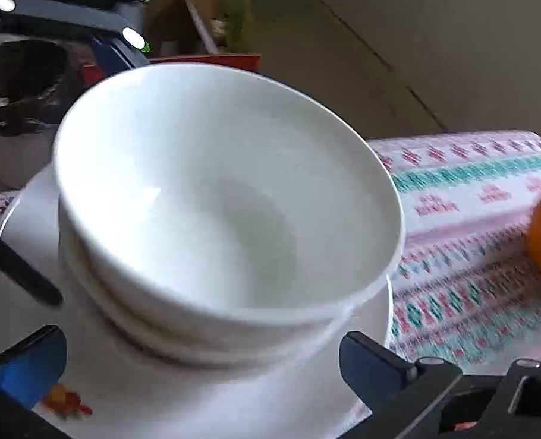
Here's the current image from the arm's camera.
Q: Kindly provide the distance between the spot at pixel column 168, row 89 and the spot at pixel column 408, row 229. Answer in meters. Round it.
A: 0.20
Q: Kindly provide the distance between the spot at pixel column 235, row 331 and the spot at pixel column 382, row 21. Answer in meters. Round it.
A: 1.37
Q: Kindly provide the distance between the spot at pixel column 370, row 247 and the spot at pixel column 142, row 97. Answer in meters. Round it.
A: 0.08
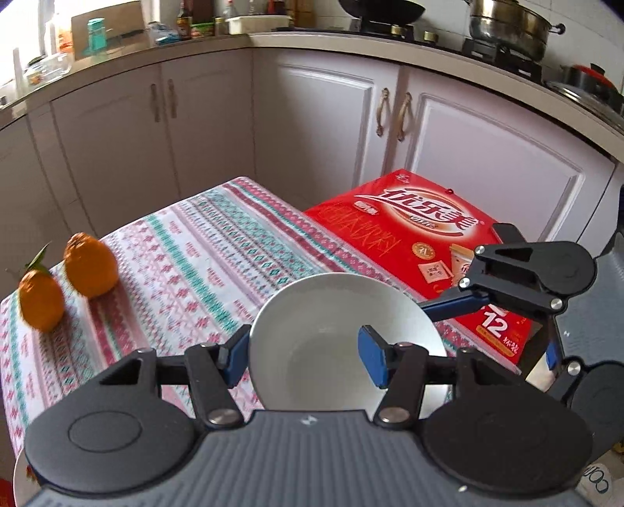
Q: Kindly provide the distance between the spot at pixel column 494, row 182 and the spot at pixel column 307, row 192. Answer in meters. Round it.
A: 0.69
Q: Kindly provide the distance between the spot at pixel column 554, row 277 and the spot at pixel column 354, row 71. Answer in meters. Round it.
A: 0.78
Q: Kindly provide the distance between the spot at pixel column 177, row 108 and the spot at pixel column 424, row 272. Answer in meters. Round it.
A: 0.94
